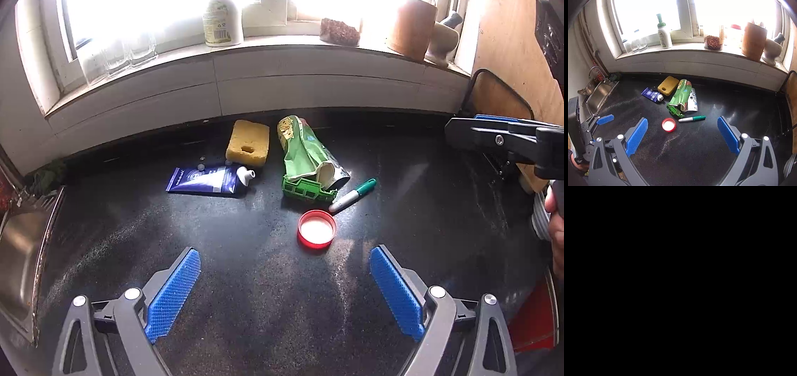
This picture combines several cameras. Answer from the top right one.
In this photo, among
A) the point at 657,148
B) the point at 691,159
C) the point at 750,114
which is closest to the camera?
the point at 691,159

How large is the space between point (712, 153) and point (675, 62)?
1.316 ft

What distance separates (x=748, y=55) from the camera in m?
0.239

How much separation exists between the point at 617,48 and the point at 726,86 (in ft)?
2.651

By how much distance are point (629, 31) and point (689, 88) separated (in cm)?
54.1

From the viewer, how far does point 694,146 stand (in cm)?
25.3

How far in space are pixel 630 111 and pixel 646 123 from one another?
0.350 meters

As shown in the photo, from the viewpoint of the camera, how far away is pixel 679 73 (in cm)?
43.6

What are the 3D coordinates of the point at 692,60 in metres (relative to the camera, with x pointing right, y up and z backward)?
(0.039, 0.142, -0.355)

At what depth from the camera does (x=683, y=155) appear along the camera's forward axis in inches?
9.34

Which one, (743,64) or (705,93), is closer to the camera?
(743,64)

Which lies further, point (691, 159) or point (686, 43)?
point (686, 43)

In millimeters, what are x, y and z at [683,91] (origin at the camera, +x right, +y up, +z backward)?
(1, 10, -348)

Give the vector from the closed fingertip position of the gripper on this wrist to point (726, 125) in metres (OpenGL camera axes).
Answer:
(0.048, 0.000, 0.042)

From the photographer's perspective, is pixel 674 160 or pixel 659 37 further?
pixel 659 37

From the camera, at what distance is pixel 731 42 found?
0.971 ft

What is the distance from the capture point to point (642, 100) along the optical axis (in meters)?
0.412

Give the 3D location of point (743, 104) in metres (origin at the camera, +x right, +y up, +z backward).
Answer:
(0.264, -0.047, -0.319)

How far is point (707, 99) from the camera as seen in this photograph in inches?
14.37

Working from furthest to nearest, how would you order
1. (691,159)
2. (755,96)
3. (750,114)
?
(755,96)
(750,114)
(691,159)

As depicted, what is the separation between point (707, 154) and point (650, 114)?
278 mm

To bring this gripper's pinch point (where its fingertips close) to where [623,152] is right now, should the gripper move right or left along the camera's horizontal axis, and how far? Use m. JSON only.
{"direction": "left", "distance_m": 0.050}

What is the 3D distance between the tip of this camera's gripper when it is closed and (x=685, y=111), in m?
0.206

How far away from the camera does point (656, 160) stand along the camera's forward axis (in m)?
0.228

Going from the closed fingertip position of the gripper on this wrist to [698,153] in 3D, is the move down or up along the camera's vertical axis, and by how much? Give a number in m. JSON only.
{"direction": "down", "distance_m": 0.156}

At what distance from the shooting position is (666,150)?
0.829 feet

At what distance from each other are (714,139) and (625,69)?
2.361 feet
